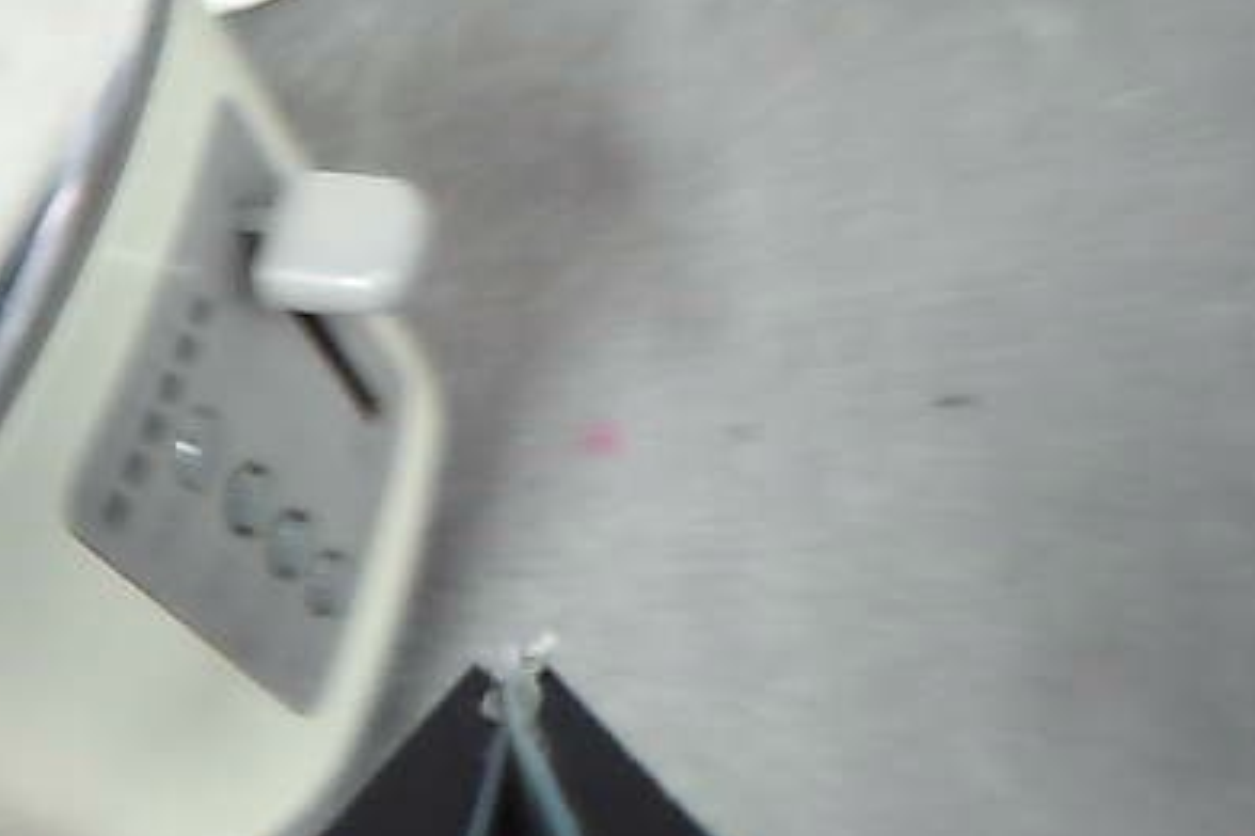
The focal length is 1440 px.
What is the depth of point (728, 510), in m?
0.358
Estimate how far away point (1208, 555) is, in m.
0.327
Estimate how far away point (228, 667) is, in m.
0.271
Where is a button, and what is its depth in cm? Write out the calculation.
Pixel: (344, 241)
Endpoints: (261, 237), (424, 253)
Apparent size = √((424 - 261)² + (253 - 237)²) = 164 px
Physical size ≈ 3.0 cm
Depth = focal length · physical size / apparent size = 1440 · 3.0 / 164 = 26.3 cm
